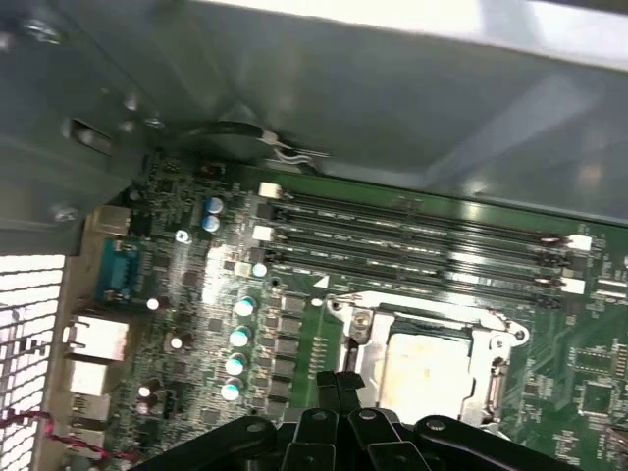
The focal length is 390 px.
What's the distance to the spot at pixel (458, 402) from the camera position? Its depth is about 18.8 cm.
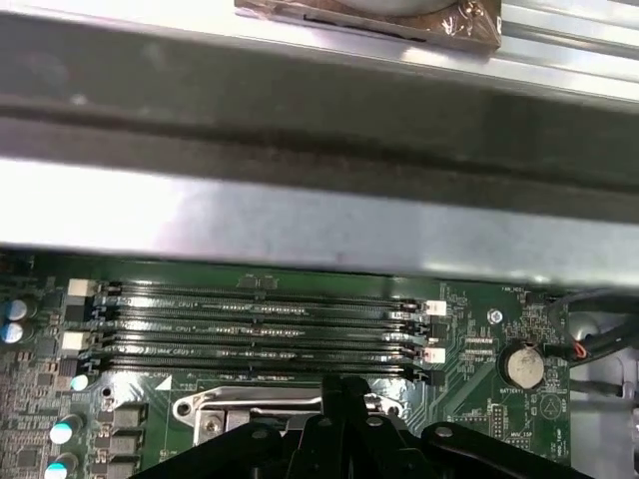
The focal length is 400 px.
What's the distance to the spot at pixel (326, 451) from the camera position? Its depth is about 9.5 cm.
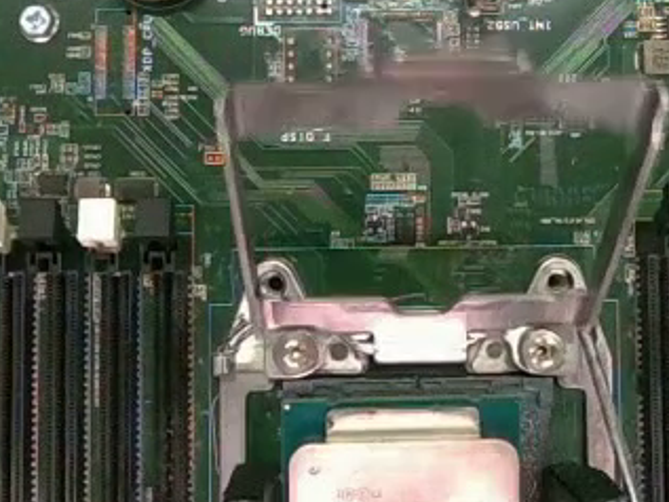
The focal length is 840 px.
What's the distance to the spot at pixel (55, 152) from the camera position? Its depth is about 16.5 cm.
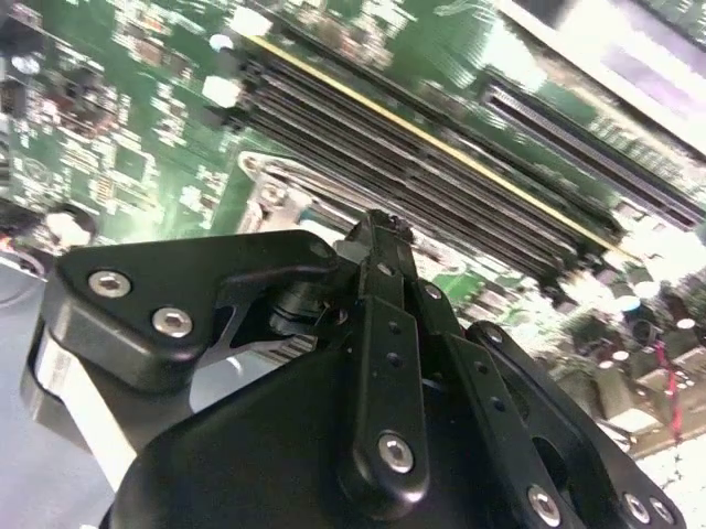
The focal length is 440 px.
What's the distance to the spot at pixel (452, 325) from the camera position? Its depth is about 11.2 cm.
